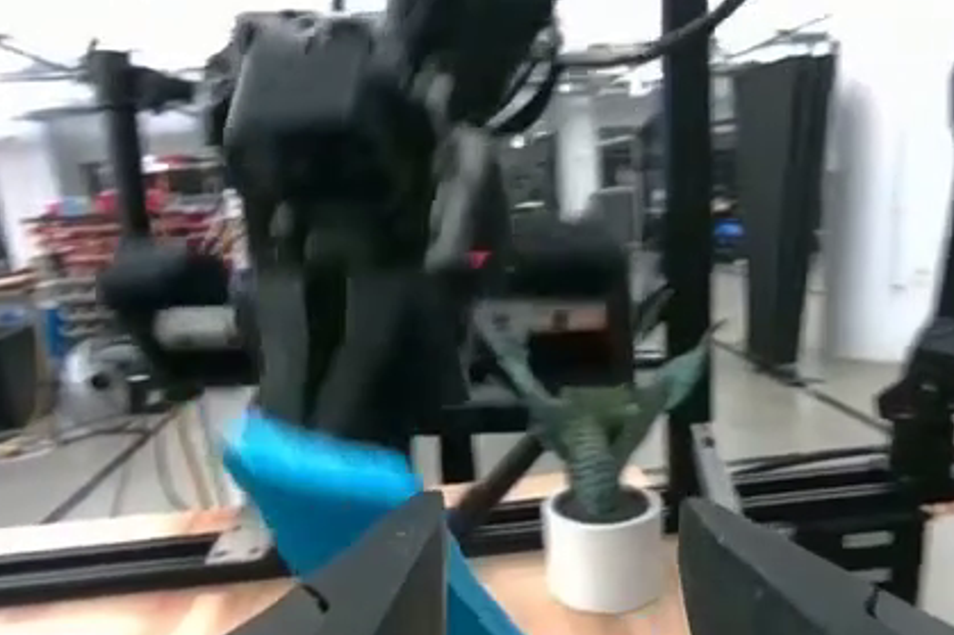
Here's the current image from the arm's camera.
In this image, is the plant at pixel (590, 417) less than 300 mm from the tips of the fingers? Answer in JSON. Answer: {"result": false}
